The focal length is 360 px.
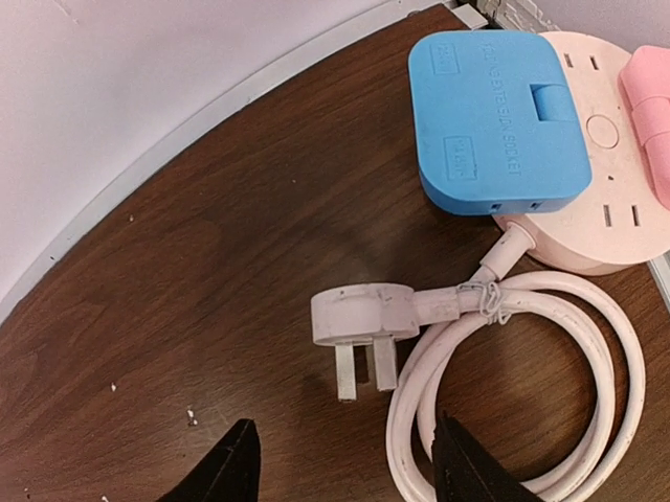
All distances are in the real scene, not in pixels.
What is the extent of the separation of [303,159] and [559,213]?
11.1cm

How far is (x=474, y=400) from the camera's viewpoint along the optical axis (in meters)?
0.124

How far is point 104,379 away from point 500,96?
0.779 feet

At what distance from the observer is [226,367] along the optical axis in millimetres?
151

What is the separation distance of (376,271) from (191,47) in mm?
147

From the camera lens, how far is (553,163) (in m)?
0.090

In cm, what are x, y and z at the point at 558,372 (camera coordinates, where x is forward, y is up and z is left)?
(11.8, -5.0, -8.8)

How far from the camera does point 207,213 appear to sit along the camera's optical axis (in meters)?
0.167

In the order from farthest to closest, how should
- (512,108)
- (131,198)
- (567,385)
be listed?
(131,198) → (567,385) → (512,108)

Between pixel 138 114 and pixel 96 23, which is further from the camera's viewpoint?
pixel 138 114

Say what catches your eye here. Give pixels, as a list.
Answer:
- coiled cable (618, 345)

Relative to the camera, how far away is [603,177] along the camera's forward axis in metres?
0.098

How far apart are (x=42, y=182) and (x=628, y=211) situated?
29.8cm

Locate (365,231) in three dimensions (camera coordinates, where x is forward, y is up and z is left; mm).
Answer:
(148, 7, -11)

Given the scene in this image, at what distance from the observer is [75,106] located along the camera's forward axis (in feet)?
0.466

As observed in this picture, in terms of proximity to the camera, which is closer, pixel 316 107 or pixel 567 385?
pixel 567 385

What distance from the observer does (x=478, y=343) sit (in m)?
0.128

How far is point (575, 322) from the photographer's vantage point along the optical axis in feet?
0.342
